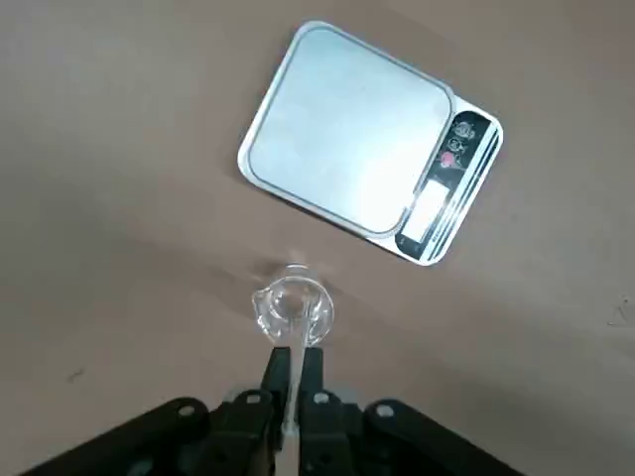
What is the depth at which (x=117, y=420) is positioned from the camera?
0.372 m

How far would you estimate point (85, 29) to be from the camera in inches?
13.08

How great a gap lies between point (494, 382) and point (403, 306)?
12.5 cm

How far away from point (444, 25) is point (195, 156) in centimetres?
25.6

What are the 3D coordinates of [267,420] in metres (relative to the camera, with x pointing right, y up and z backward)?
(-0.014, -0.048, -0.104)

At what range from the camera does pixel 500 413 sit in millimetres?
391

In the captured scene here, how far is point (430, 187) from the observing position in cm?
34.2

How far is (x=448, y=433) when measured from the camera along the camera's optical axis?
9.3 centimetres

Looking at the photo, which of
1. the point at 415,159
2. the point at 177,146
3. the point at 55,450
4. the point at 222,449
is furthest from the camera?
the point at 55,450

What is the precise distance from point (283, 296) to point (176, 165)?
0.157m

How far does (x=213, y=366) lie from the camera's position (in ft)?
1.217

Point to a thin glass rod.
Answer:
(295, 368)

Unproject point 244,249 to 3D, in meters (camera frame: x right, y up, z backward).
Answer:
(-0.070, -0.006, -0.360)

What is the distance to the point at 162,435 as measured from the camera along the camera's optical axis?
93mm

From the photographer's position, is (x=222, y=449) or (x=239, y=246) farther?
(x=239, y=246)

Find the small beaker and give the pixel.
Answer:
[291, 309]

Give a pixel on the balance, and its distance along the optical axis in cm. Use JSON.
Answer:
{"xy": [349, 168], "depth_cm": 32.3}

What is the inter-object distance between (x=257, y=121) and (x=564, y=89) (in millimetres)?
288

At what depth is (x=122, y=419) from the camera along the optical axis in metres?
0.373

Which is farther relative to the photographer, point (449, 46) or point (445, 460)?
point (449, 46)
